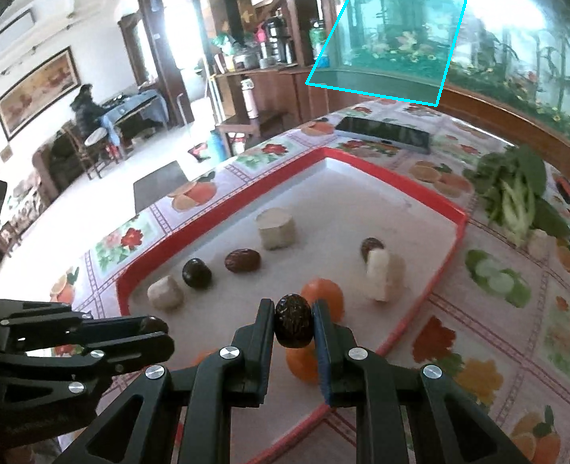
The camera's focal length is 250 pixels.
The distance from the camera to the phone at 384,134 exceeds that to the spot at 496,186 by 14.3 cm.
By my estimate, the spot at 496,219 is 20.7 cm from the camera.
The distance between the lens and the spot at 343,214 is 24.8 cm.
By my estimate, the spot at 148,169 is 229.6 cm from the camera.
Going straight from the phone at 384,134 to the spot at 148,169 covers 258.5 cm.
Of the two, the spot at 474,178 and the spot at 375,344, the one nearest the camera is the spot at 375,344.
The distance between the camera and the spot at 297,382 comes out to 14.2 cm.
